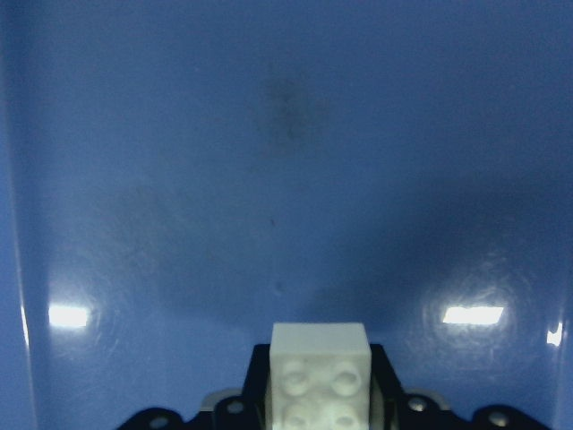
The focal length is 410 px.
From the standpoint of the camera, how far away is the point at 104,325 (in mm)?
169

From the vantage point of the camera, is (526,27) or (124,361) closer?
(526,27)

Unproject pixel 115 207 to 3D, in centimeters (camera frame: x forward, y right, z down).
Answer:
(16.1, -6.8, -0.3)

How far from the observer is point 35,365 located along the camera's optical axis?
0.174 m

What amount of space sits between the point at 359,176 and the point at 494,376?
0.094 m

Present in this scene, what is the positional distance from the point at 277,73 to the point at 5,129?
0.350ft

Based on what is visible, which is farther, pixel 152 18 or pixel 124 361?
pixel 124 361

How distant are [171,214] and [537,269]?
0.138m

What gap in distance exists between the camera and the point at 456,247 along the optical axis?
0.152 m

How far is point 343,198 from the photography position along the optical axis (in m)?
0.153

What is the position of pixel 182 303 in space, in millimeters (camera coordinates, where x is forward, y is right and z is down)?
(165, -43, 35)

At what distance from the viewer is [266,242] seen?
0.158 meters

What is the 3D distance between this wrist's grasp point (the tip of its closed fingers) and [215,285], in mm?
51

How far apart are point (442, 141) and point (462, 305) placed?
62 mm

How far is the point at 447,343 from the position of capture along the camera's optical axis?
15.9 centimetres

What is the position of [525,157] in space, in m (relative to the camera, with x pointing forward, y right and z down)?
(0.145, 0.083, -0.020)

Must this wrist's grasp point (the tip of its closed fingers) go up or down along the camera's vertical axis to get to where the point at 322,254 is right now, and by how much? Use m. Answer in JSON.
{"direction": "up", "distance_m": 0.043}

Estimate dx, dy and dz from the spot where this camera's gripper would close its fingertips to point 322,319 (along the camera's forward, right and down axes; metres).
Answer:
(0.000, 0.001, -0.018)

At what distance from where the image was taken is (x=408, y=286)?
0.156m

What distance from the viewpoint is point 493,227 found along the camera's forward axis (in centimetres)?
15.0

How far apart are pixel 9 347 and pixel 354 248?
14.5 cm

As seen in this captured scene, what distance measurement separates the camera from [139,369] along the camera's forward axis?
17.1 cm

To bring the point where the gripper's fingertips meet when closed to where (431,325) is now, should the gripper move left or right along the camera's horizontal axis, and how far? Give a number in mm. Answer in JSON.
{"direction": "right", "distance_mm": 42}

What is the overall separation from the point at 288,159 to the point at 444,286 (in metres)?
0.075
